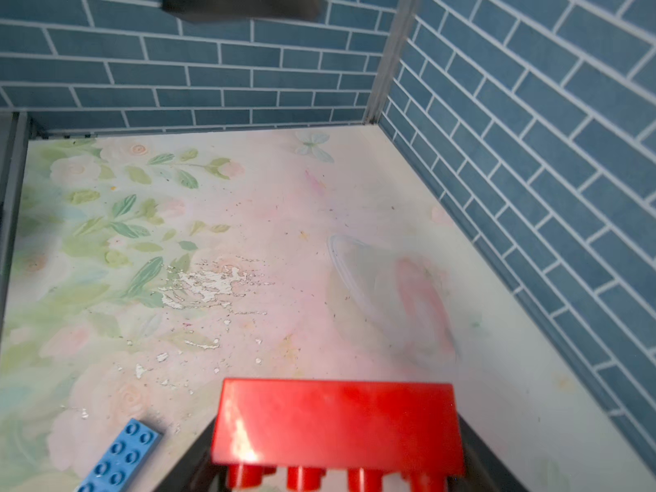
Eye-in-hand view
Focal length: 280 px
So how far away from us is point (593, 175) in this picture in millimeters? 421 mm
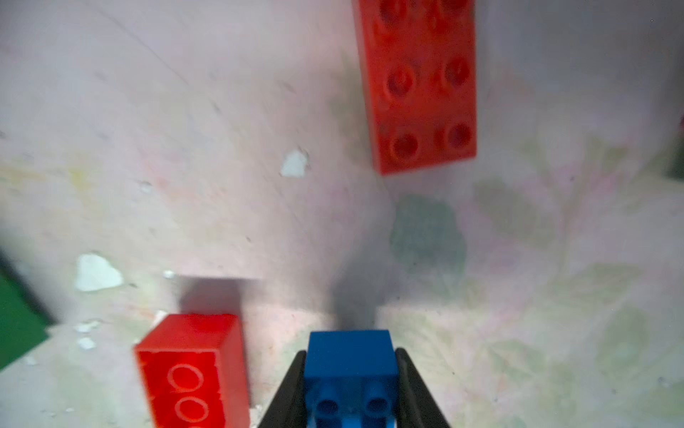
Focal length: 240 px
So how far away from us is point (171, 177) in this picture in millimeters? 94 mm
